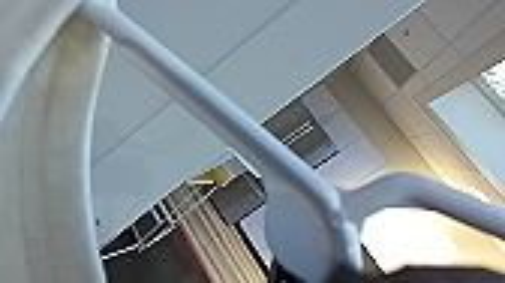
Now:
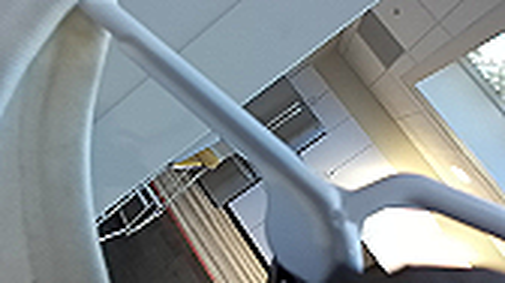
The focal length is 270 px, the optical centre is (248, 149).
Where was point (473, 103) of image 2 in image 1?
[489, 123]
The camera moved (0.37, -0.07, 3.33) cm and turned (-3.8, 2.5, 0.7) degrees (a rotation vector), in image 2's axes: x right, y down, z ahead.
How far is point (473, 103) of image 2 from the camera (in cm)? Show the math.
Match in image 1: (489, 123)
Lens distortion: small
With the camera's turn undone = (489, 123) rotated by (3.8, -2.5, -0.7) degrees = (470, 103)
Disparity in x = 470 - 473 = -3 px, too small to triangulate
Depth by eye ~ 289.6 cm
